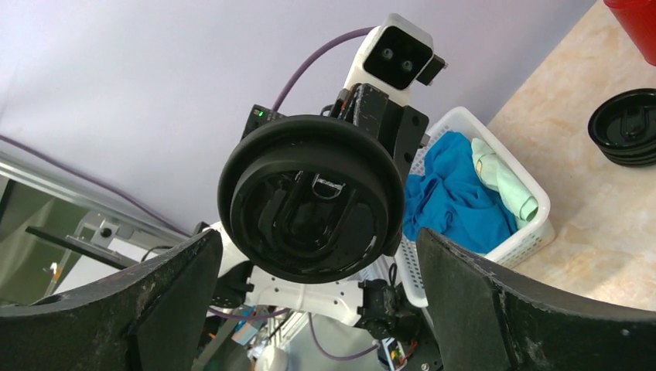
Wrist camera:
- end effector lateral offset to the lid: left 0.3 centimeters
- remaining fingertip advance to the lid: 0.6 centimeters
